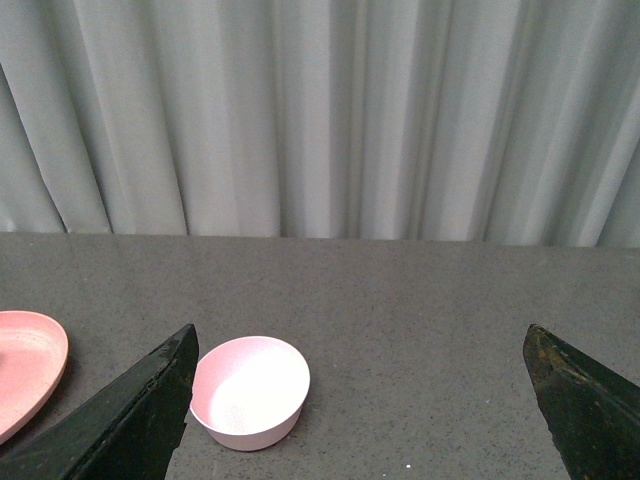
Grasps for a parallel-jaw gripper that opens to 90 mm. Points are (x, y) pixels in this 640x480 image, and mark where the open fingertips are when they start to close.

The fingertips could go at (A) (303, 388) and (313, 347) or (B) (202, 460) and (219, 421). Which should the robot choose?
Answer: B

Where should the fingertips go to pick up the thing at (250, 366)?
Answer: [[277, 403], [331, 398]]

